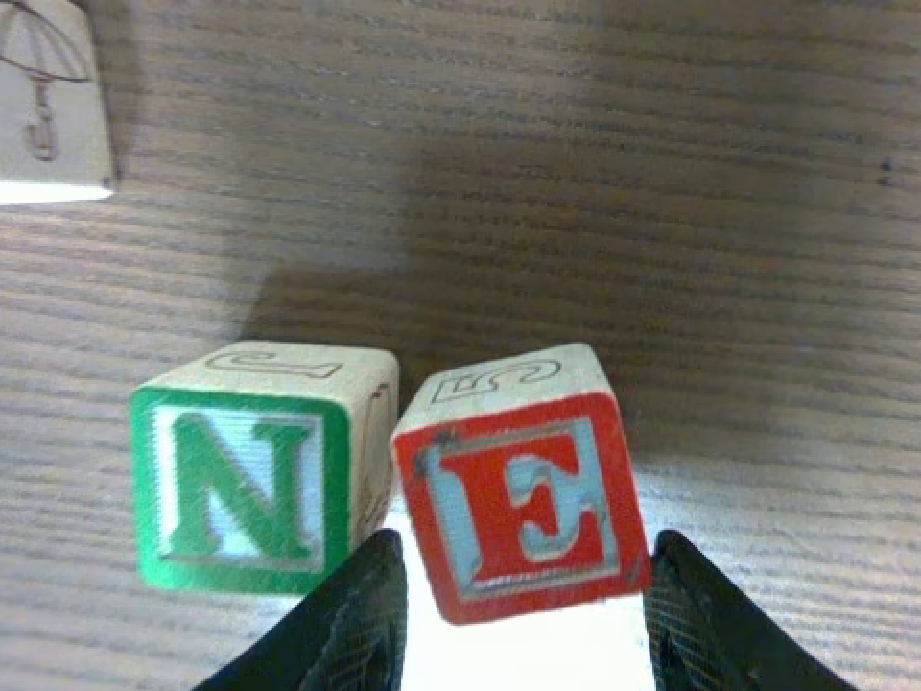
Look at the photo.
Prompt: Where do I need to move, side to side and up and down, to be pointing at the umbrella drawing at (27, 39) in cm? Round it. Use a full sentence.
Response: To face the umbrella drawing at (27, 39) head-on, the hand should translate 7cm to the left and 7cm up.

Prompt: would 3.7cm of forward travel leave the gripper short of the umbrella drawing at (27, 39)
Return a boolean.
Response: false

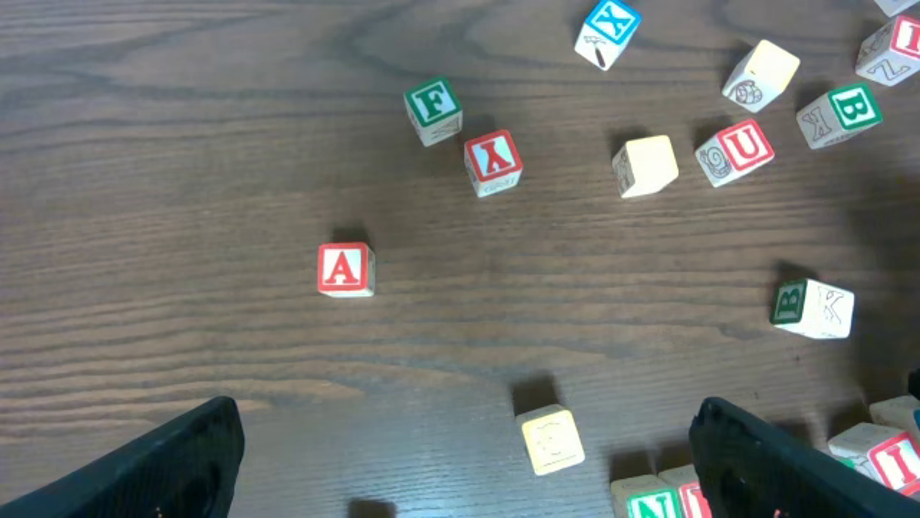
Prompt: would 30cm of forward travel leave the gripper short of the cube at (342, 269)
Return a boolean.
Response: false

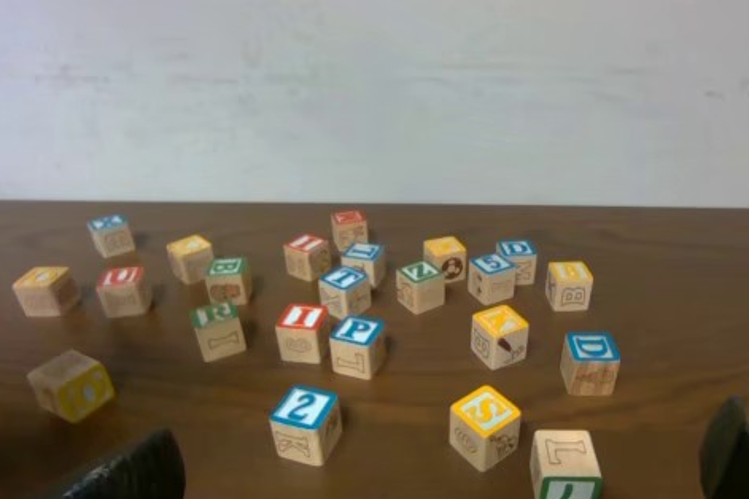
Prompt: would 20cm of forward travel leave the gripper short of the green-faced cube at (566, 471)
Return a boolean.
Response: false

